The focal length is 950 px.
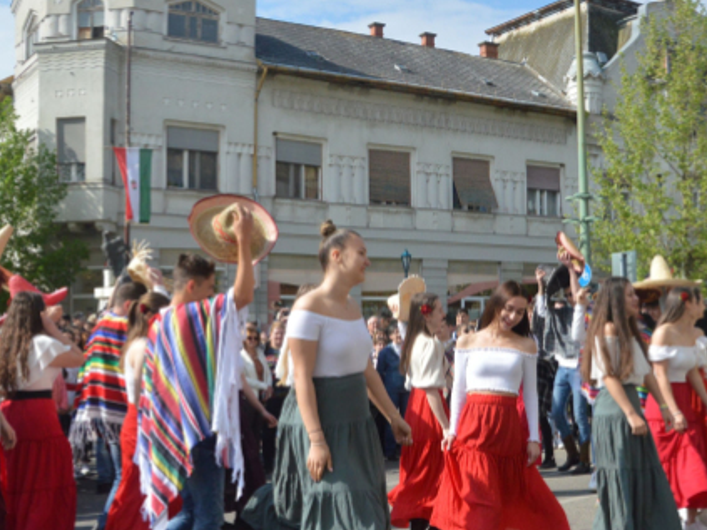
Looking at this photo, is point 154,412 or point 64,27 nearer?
point 154,412

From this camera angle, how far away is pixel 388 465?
1117 cm

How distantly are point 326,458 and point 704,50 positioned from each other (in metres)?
23.2

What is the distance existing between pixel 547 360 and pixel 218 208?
23.0ft

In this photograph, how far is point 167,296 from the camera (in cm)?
636

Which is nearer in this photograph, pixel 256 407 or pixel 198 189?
pixel 256 407

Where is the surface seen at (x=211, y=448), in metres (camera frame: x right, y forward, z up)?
(-0.72, 4.88, -0.94)

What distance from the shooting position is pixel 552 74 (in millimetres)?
34357

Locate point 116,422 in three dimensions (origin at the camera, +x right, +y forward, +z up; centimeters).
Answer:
(-169, 692, -113)

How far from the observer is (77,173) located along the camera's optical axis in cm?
2556

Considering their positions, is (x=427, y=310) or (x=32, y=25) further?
(x=32, y=25)

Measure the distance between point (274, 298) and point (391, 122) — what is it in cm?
676

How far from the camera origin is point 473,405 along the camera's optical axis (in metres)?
5.27

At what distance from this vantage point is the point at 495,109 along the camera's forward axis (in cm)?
3108

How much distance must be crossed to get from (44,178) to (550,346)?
17.7 meters

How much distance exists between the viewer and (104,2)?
2616 centimetres

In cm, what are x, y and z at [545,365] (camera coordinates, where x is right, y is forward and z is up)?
(229, 1112, -119)

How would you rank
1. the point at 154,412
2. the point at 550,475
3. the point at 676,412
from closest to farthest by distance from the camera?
the point at 154,412 < the point at 676,412 < the point at 550,475

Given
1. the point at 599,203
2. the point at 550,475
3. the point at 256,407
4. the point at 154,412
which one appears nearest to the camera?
the point at 154,412

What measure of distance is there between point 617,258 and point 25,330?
41.8 feet

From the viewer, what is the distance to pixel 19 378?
6.29 meters

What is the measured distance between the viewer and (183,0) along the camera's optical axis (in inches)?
1048

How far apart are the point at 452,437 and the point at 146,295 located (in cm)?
228
